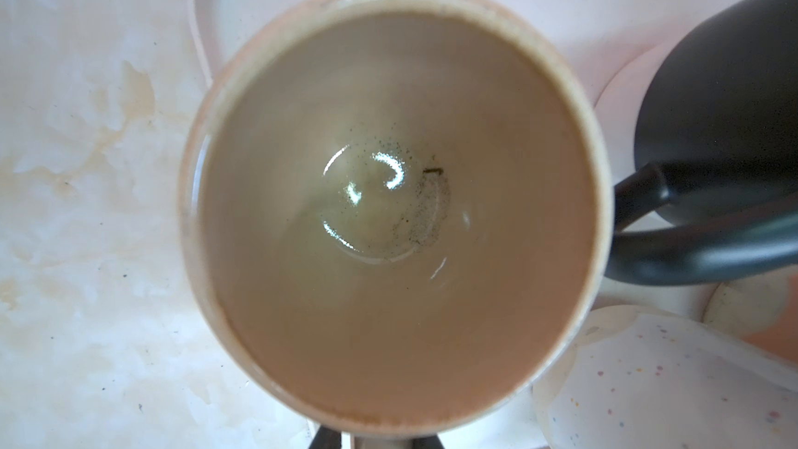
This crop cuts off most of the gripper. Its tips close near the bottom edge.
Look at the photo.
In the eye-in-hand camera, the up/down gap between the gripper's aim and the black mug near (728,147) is 7 cm up.
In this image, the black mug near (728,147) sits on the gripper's right.
